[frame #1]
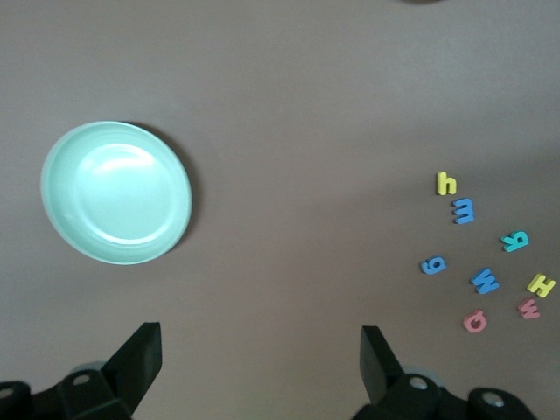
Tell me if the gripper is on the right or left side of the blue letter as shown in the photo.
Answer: Left.
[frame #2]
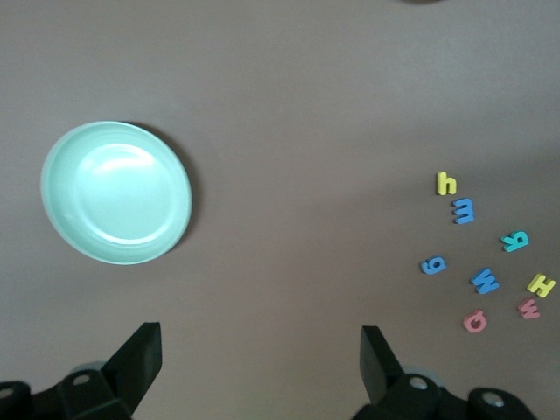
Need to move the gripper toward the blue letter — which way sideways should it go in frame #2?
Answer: Right.
